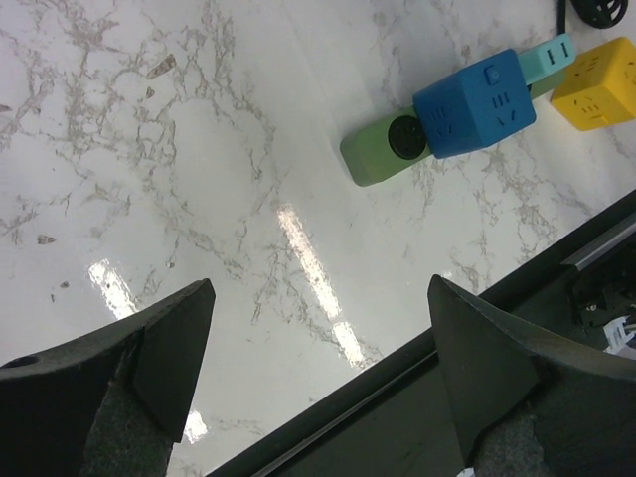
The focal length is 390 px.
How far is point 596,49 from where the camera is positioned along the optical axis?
0.397 metres

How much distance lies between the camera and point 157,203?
0.290 metres

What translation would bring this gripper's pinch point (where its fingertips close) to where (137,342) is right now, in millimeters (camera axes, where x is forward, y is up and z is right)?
(-60, -5, -41)

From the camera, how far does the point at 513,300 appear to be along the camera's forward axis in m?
0.417

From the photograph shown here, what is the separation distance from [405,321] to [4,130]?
34.5 centimetres

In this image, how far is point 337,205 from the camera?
340 millimetres

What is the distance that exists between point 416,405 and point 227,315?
202 mm

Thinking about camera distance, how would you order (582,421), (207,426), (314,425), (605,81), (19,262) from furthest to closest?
(605,81)
(314,425)
(207,426)
(19,262)
(582,421)

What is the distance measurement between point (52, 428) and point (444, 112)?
303 mm

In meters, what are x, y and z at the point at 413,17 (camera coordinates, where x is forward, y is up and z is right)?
(0.360, 0.207, 0.084)

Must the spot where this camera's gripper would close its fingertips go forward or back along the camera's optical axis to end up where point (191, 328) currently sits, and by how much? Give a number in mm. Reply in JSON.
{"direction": "back", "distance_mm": 25}

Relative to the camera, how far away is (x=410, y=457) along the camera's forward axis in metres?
0.369

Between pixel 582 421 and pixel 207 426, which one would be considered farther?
pixel 207 426

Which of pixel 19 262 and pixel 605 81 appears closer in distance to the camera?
pixel 19 262

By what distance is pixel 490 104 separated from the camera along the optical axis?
282 millimetres

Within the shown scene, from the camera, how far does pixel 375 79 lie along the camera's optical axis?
13.73 inches

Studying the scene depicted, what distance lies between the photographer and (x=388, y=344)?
36.2 centimetres

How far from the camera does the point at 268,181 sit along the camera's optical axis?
12.53 inches

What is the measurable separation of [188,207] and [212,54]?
120mm

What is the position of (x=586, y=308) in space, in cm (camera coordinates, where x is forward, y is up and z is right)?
(43.4, -7.7, 29.6)

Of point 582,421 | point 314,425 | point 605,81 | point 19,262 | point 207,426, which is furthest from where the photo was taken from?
point 605,81

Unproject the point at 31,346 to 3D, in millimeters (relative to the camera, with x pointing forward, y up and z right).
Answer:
(265, -73, -201)

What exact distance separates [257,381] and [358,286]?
117mm

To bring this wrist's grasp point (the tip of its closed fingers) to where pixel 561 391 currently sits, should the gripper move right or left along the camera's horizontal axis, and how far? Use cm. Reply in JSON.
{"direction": "right", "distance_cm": 4.3}

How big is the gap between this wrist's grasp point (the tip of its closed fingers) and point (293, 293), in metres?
0.183

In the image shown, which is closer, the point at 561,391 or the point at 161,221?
the point at 561,391

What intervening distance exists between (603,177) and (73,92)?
540 millimetres
